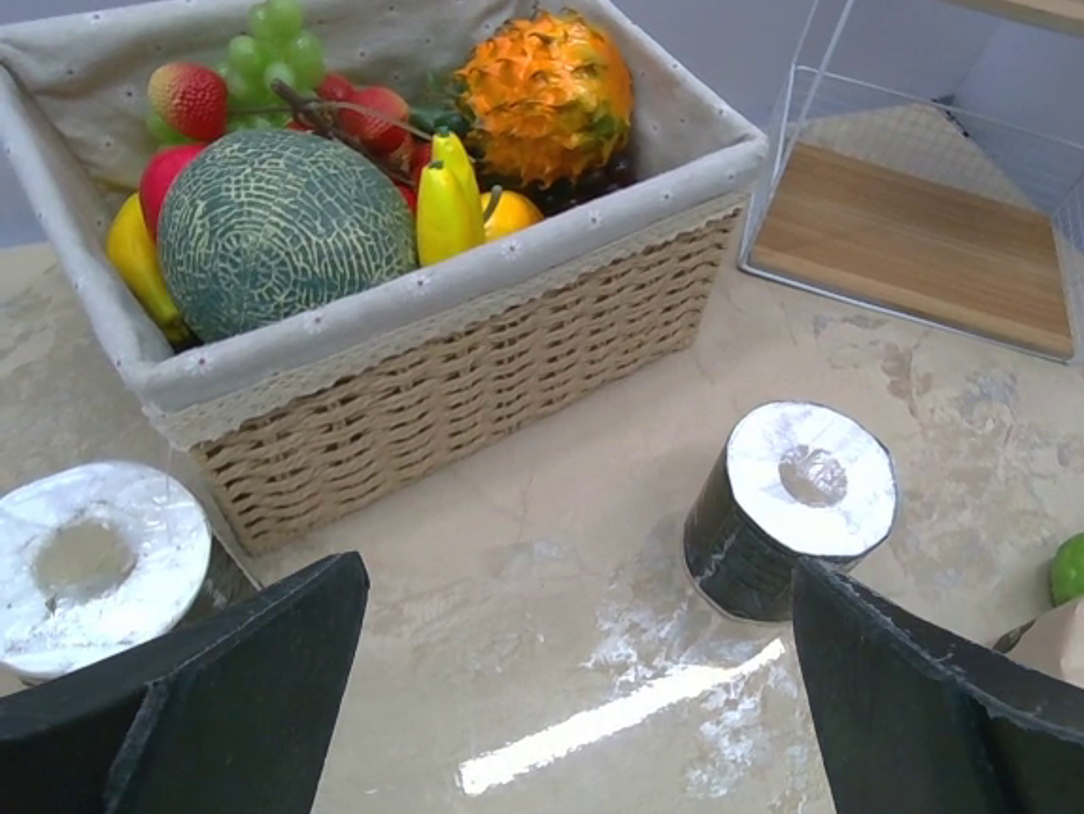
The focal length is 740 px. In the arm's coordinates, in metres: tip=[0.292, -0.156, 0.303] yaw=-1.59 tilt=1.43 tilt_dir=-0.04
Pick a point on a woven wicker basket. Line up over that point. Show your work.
Woven wicker basket: pixel (308, 414)
Where the gripper would land: (519, 803)
Gap right in the picture ≈ -0.118 m
Gap up in the picture ≈ 0.154 m
Picture right, in the arm's axes = (cos(yaw), sin(yaw)) = (cos(-1.59), sin(-1.59)) = (-0.019, -1.000)
Picture up, in the arm's axes = (-sin(yaw), cos(yaw)) = (1.000, -0.019)
Move = gap right · picture right + gap up · picture up = -0.118 · (-0.019, -1.000) + 0.154 · (1.000, -0.019) = (0.156, 0.115) m
Target = tip + move = (0.292, -0.156) + (0.156, 0.115) = (0.448, -0.041) m
Length of the move = √(0.156² + 0.115²) = 0.194 m
Lined up before moving (within 0.02 m)? 0.194 ≥ 0.02, so no
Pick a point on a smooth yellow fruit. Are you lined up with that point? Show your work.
Smooth yellow fruit: pixel (127, 244)
Where the gripper would land: (519, 803)
Gap right in the picture ≈ -0.243 m
Gap up in the picture ≈ 0.265 m
Picture right, in the arm's axes = (cos(yaw), sin(yaw)) = (cos(-1.59), sin(-1.59)) = (-0.019, -1.000)
Picture up, in the arm's axes = (-sin(yaw), cos(yaw)) = (1.000, -0.019)
Move = gap right · picture right + gap up · picture up = -0.243 · (-0.019, -1.000) + 0.265 · (1.000, -0.019) = (0.270, 0.238) m
Target = tip + move = (0.292, -0.156) + (0.270, 0.238) = (0.562, 0.082) m
Length of the move = √(0.270² + 0.238²) = 0.360 m
Lined up (within 0.02 m)? 0.360 ≥ 0.02, so no
